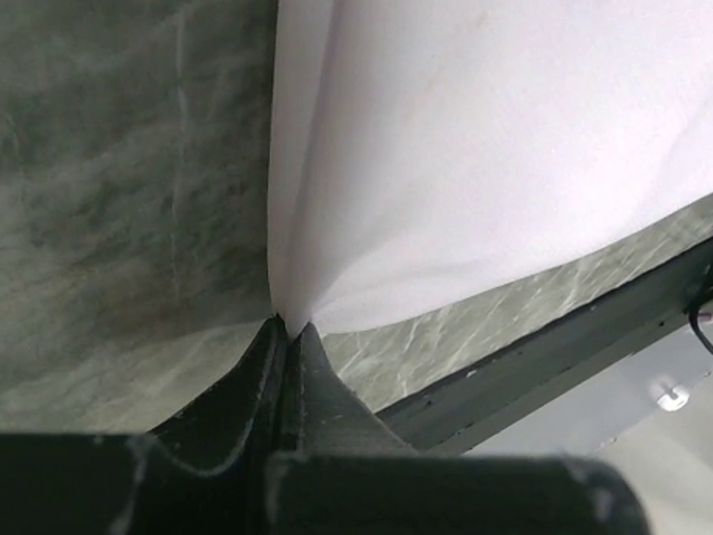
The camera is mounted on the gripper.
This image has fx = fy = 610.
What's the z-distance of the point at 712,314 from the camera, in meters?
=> 0.439 m or so.
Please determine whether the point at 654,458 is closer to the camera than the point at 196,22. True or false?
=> False
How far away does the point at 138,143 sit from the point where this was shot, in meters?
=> The point at 138,143 sits about 0.097 m away.
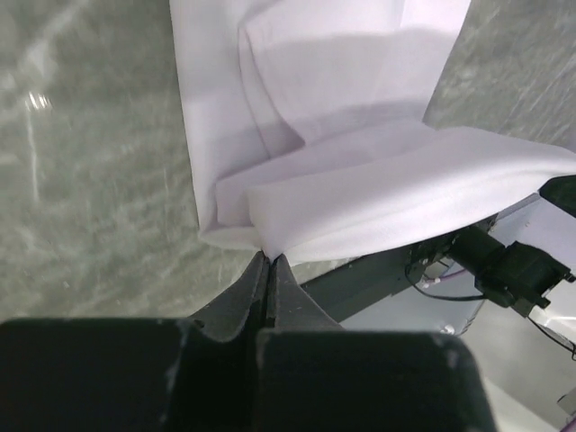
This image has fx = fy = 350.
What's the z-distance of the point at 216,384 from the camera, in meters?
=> 0.053 m or so.
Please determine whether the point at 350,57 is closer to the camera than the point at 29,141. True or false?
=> False
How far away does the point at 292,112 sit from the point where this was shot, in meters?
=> The point at 292,112 sits about 0.260 m away.
